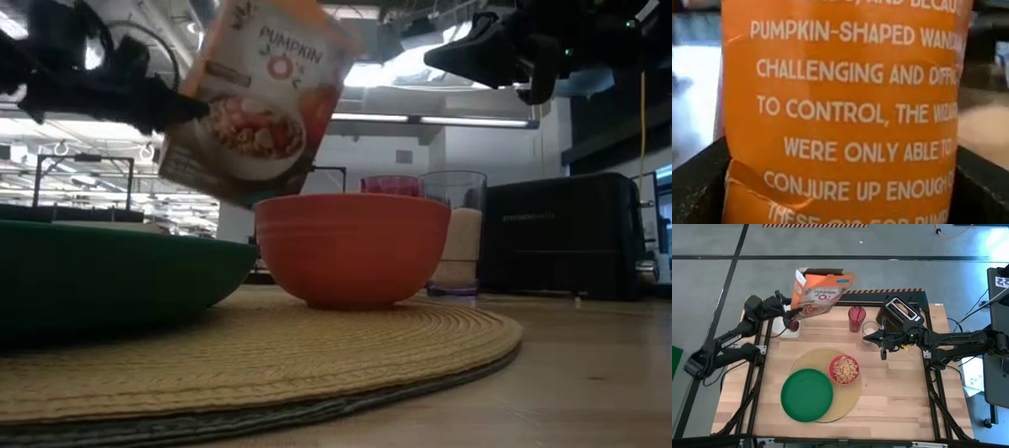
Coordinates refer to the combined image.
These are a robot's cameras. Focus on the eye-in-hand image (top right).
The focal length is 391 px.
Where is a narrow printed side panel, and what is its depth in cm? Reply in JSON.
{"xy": [845, 134], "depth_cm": 6.6}
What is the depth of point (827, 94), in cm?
6.6
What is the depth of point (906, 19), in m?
0.066
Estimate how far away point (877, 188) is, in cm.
6.6
